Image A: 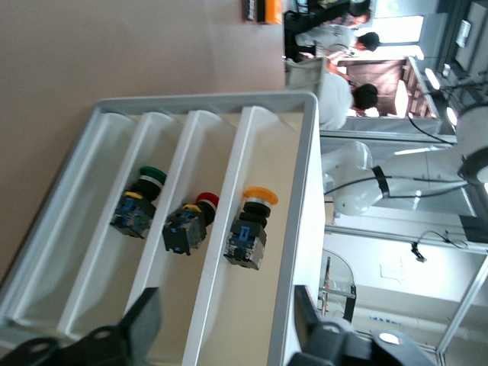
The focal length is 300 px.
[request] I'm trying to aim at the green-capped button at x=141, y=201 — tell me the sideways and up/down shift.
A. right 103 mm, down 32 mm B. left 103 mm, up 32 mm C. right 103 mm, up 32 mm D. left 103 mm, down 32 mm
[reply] B.
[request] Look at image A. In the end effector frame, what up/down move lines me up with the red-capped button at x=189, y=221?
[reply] Up 16 mm
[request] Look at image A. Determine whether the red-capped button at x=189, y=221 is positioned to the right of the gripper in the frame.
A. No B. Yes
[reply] A.
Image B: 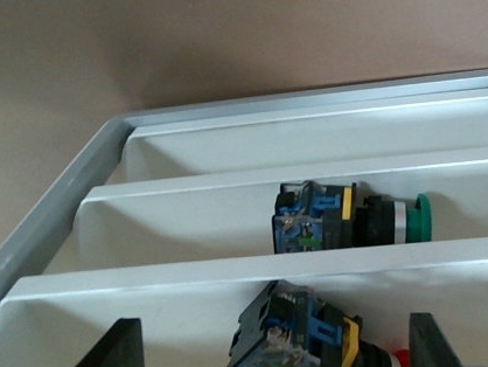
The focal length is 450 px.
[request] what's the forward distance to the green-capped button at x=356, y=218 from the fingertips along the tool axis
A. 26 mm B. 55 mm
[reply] B.
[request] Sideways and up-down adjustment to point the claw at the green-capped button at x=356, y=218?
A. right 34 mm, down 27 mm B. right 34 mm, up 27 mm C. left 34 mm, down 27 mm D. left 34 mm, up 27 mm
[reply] B.
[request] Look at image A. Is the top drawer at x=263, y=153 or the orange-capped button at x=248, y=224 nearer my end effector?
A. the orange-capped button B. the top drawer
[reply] A.
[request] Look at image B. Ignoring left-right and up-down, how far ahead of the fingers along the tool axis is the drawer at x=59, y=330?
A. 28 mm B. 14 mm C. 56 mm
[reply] A.
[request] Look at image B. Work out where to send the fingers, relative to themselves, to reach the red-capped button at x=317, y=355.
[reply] Right 14 mm, down 10 mm, back 3 mm
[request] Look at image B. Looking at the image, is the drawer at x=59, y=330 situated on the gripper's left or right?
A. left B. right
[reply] A.
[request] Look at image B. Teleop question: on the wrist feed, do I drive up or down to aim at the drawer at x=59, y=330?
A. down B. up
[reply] A.
